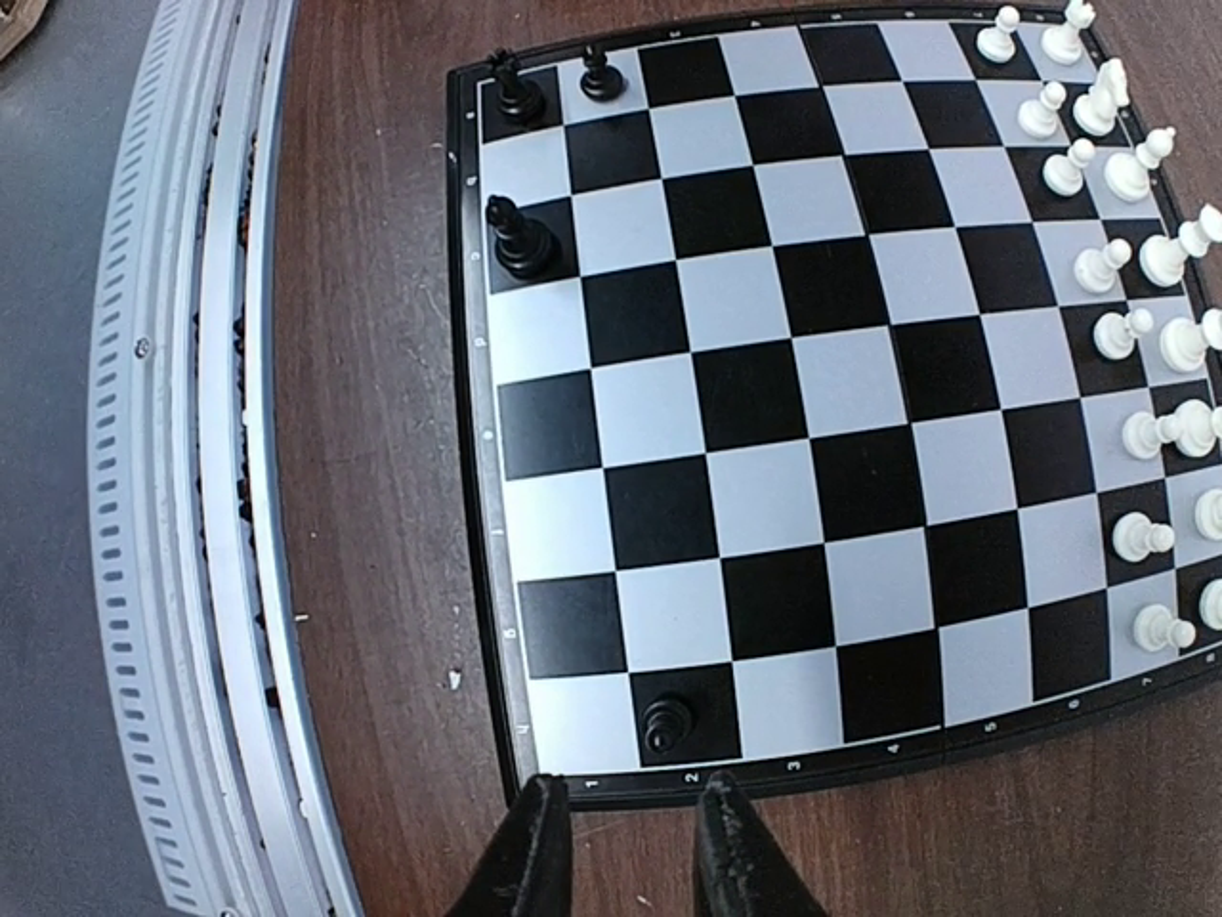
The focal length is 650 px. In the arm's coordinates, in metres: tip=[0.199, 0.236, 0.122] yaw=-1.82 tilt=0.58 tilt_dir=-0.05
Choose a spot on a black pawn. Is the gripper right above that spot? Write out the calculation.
Black pawn: pixel (667, 723)
Where the gripper would land: (672, 684)
Error right in the picture ~ -0.001 m
Error up in the picture ~ -0.008 m
Picture right, in the arm's axes = (cos(yaw), sin(yaw)) = (cos(-1.82), sin(-1.82)) = (-0.247, -0.969)
Picture up, in the arm's axes = (-sin(yaw), cos(yaw)) = (0.969, -0.247)
Move = error right * picture right + error up * picture up = -0.001 * (-0.247, -0.969) + (-0.008) * (0.969, -0.247) = (-0.008, 0.003) m
Target = tip + move = (0.199, 0.236) + (-0.008, 0.003) = (0.191, 0.239) m
Length of the move = sqrt((-0.008)**2 + 0.003**2) = 0.009 m
Lined up (within 0.02 m)? 0.009 < 0.02, so yes
